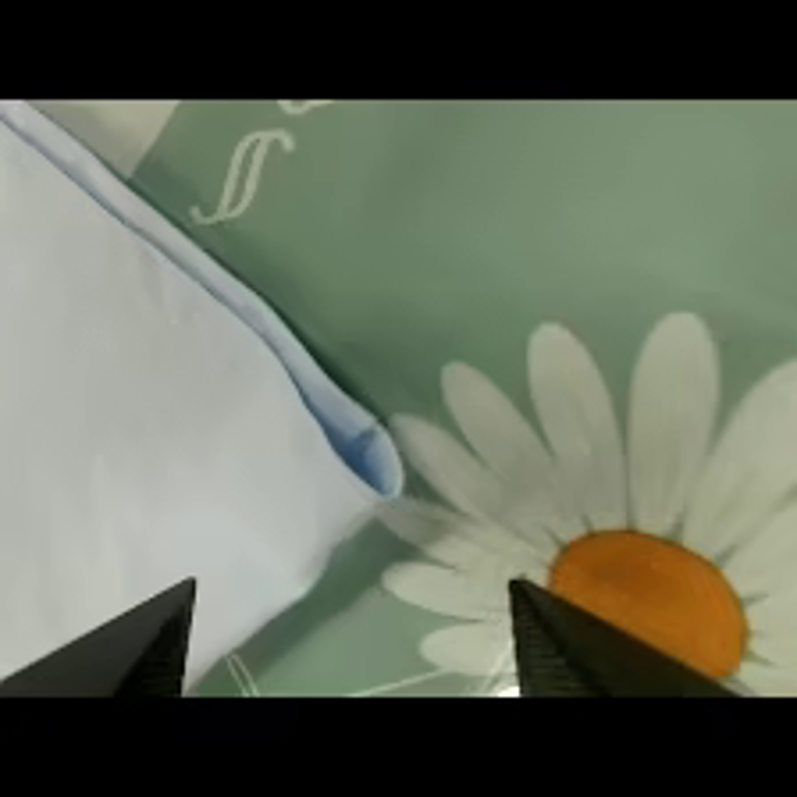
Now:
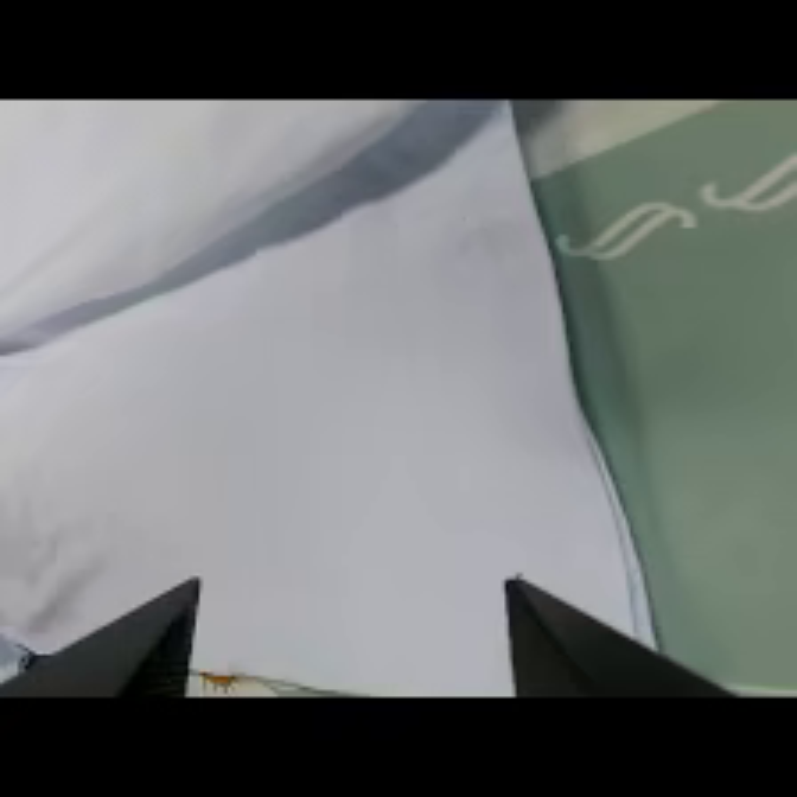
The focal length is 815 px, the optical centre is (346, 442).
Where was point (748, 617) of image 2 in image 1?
[385, 611]
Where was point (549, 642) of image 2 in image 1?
on the gripper
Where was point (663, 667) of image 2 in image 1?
on the gripper
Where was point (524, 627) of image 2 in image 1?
on the gripper
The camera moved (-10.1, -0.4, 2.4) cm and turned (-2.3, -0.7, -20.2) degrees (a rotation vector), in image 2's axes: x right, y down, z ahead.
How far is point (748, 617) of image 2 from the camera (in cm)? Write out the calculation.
Same point in image 1: (385, 611)
Lens distortion: small
Corrected for the turn = (385, 611) rotated by (2.3, 0.7, 20.2) degrees = (340, 583)
Disparity in x = 340 - 748 = -408 px
Pixels from centre = 340 - 346 = -6 px
Depth = (focal length * move right - pixels from centre * move ahead) / disparity = (815 * (-10.1) - (-6) * 2.4) / (-408) = (-8231.5 - (-14.4)) / (-408) = -8217.1 / (-408) = 20.1 cm
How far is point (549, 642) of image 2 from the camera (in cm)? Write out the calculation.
Same point in image 1: it moves with the camera, so can't triangulate
Estimated depth ~ 16.6 cm
